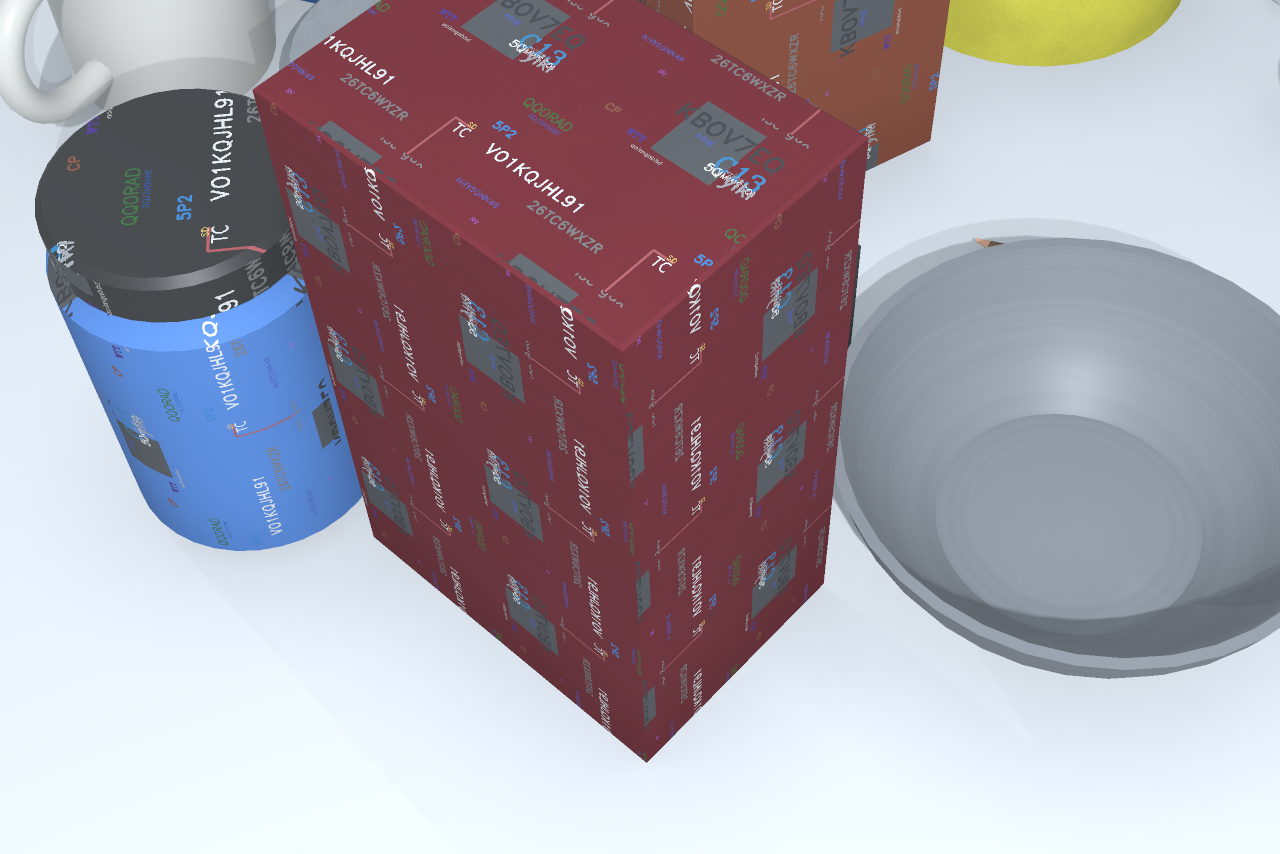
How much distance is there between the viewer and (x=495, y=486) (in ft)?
1.324

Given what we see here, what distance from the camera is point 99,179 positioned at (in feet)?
1.377

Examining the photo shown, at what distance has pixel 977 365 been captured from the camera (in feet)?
1.642

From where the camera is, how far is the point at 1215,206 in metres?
0.553

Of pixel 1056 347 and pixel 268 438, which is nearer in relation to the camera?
pixel 268 438

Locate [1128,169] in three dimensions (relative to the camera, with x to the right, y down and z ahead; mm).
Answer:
(150, -79, 563)

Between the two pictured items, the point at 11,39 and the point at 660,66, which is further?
the point at 11,39

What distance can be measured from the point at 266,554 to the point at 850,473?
0.516 ft

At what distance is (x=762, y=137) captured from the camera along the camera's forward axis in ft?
1.138

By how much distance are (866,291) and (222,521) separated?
196 mm

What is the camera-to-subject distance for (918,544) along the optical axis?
18.67 inches

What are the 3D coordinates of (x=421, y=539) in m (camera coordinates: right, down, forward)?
(-0.055, 0.028, 0.464)

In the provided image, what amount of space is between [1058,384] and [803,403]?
5.24 inches

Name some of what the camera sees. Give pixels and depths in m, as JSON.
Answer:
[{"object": "box", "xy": [579, 328], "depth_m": 0.325}]

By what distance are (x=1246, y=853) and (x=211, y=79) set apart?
37.8 centimetres

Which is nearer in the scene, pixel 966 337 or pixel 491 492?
pixel 491 492

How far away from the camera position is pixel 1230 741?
45.0 centimetres

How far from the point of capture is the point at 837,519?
1.613 ft
